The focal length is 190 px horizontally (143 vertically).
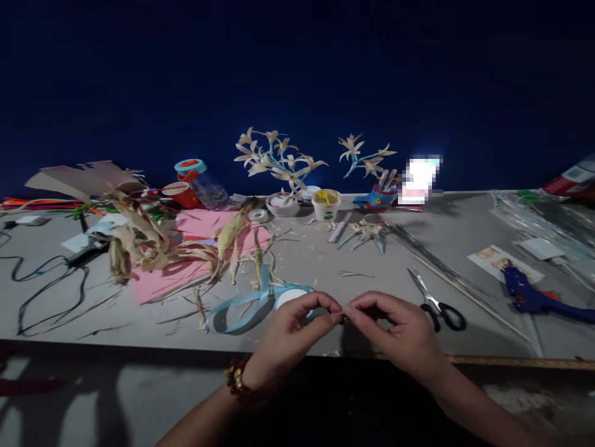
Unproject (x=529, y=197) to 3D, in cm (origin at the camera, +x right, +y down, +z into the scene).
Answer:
(63.6, -9.6, 50.9)

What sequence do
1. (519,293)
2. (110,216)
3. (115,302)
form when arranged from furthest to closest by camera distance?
(110,216), (115,302), (519,293)

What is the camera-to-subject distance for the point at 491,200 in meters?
0.518

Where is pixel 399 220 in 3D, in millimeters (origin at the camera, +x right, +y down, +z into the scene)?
(269, -9, 502)

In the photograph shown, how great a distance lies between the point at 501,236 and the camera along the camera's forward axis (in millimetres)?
437

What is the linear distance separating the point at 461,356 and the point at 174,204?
81.8 centimetres

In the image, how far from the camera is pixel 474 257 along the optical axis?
407 millimetres

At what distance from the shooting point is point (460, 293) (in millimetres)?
360

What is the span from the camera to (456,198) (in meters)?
0.539

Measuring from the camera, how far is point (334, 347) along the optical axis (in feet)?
1.064

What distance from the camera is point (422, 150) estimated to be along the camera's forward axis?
0.683 meters

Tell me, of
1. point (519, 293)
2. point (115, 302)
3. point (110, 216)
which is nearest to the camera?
point (519, 293)

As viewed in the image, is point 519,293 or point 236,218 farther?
point 236,218

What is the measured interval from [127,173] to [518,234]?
1010 mm

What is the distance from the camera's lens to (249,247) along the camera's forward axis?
0.480 meters

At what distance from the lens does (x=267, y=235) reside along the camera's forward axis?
0.506m

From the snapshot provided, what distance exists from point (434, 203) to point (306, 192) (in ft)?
1.196

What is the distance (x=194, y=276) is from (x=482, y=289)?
23.06 inches

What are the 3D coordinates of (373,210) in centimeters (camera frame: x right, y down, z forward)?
(21.2, -4.8, 53.2)

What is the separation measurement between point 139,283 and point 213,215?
10.59 inches

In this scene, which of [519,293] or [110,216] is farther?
[110,216]

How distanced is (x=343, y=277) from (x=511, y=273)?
322 millimetres
